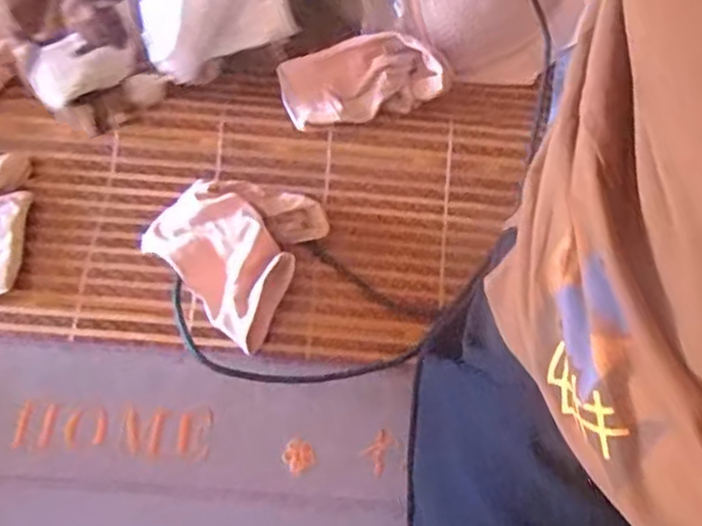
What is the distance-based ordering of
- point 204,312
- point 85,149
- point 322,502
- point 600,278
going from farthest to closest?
point 85,149, point 204,312, point 322,502, point 600,278

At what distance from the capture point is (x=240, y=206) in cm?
52.1

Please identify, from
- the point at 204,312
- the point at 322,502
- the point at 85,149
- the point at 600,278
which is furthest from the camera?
the point at 85,149

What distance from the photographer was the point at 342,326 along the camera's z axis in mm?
526

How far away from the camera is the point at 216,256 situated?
0.528 m

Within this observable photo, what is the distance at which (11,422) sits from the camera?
1.654 ft

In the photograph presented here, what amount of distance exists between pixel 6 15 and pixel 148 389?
0.324 m

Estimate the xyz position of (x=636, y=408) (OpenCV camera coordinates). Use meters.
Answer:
(0.120, 0.061, 0.292)

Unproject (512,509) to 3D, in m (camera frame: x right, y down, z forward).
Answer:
(0.080, 0.123, 0.348)

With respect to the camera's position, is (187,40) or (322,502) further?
(187,40)

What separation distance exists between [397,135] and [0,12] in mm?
321

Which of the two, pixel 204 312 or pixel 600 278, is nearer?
pixel 600 278

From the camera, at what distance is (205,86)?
606mm

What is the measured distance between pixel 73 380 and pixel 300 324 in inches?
6.11

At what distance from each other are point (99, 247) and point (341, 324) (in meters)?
0.185

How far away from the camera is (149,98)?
59.2 centimetres

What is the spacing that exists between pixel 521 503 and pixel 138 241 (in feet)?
1.125

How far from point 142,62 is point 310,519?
0.371 metres

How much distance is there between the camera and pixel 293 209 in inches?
21.17

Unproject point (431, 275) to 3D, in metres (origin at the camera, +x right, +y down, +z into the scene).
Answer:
(0.061, 0.010, 0.542)

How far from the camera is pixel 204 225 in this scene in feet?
1.725

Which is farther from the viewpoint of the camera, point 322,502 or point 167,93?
point 167,93

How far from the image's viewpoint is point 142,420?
49.9 centimetres
